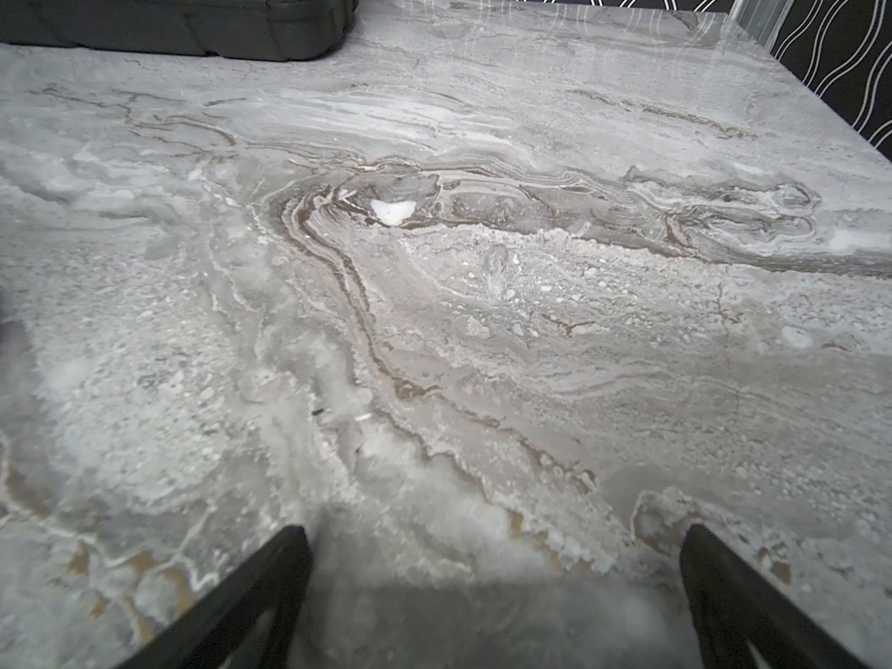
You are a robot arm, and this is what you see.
How much farther forward along the gripper's pointing direction is the black case near (243, 29) than the fingertips? Tell me briefly.
23.2 centimeters.
Please tell me if, in the camera image, the end effector must shift up or down to be aimed at the black case near (243, 29). Answer in a sentence.
That's a move up.
quick check: the black case near (243, 29) left or right of the tool tip
Tell me briefly.
My answer: left.
